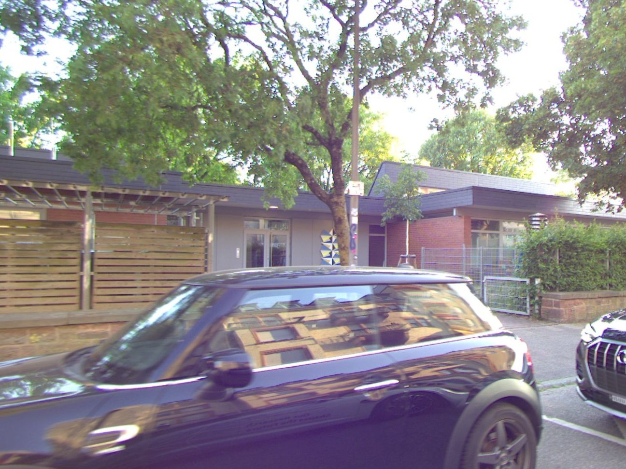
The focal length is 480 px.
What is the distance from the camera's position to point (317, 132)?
9.50m

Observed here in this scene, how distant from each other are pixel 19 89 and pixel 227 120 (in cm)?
242

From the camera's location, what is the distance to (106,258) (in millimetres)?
8516

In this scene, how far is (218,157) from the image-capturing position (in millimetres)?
10685

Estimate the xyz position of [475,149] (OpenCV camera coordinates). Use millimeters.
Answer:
(21467, -10786, 61047)

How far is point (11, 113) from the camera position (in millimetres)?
41170

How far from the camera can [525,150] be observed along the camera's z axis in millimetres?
61570

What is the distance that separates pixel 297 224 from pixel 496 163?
5280 centimetres

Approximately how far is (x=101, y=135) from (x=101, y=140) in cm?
13

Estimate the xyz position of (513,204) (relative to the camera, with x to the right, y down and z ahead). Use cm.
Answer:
(805, -117, 1831)

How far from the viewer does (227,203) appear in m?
20.2

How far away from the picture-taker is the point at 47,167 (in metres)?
14.6

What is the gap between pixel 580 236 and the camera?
10.9 m

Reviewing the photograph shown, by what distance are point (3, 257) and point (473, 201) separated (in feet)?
48.6

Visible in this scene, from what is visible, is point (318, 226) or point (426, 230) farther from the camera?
point (318, 226)

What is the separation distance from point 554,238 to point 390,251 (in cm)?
1249

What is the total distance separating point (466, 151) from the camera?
200ft

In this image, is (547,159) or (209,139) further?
(547,159)

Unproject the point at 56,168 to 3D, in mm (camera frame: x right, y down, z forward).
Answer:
(-7345, -1833, 14725)

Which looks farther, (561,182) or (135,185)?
(561,182)

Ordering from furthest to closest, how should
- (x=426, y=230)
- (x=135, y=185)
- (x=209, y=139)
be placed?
(x=426, y=230) → (x=135, y=185) → (x=209, y=139)

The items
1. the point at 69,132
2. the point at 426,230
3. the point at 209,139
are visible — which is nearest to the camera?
the point at 209,139

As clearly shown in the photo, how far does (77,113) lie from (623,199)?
16.2 m
